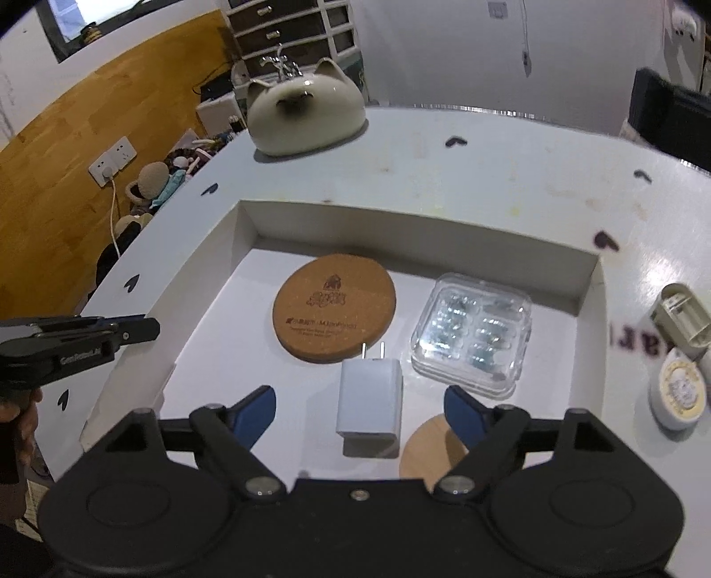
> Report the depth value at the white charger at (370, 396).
The depth is 7.3 in.
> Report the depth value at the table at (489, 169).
The depth is 12.9 in.
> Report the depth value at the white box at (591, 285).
The depth is 7.4 in.
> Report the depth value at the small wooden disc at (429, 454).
The depth is 6.5 in.
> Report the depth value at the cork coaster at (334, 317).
The depth is 9.5 in.
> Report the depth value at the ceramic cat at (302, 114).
The depth is 14.8 in.
